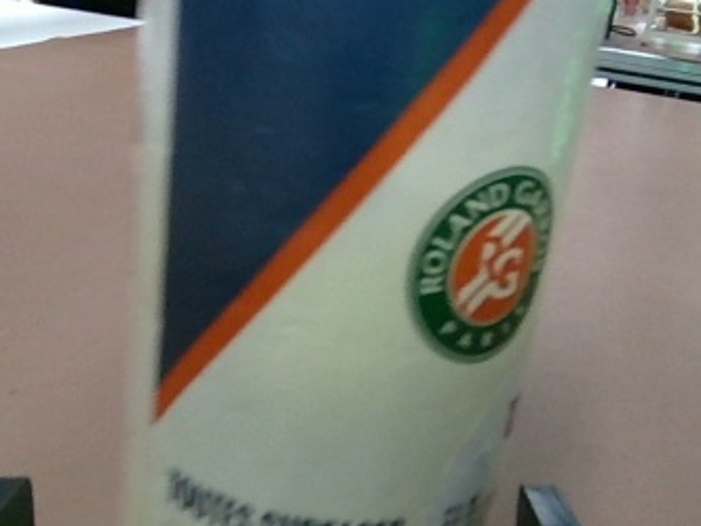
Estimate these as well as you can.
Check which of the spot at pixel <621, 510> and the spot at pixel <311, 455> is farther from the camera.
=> The spot at pixel <621, 510>.
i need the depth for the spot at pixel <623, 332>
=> About 15.5 in.
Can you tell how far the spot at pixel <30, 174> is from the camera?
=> About 19.3 in.
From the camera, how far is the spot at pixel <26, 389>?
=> About 11.1 in.
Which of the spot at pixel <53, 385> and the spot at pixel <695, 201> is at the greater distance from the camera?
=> The spot at pixel <695, 201>.
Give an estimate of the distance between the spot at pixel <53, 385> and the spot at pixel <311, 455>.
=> About 7.6 in.
